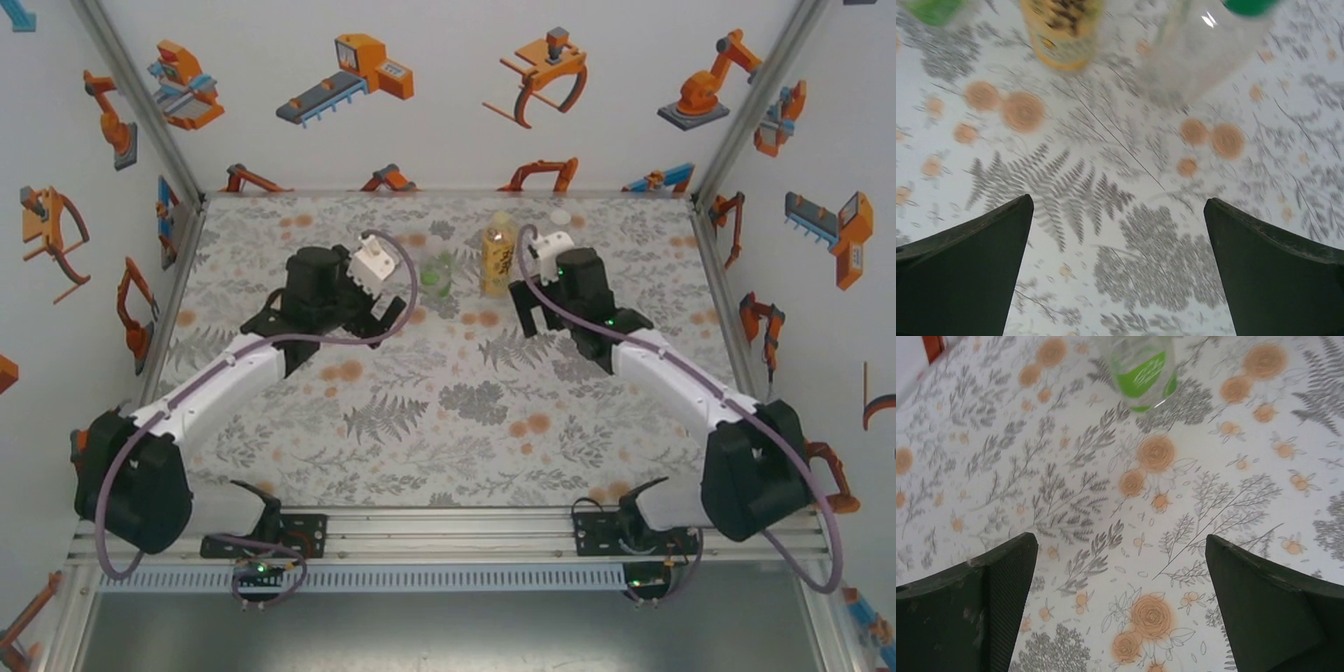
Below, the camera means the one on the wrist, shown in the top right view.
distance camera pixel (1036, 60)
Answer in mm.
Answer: 273 mm
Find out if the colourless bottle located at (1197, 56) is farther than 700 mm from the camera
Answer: No
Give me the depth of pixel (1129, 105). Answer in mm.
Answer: 286 mm
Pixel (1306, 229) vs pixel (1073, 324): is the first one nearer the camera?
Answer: No
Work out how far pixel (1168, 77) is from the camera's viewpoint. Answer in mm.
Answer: 295 mm
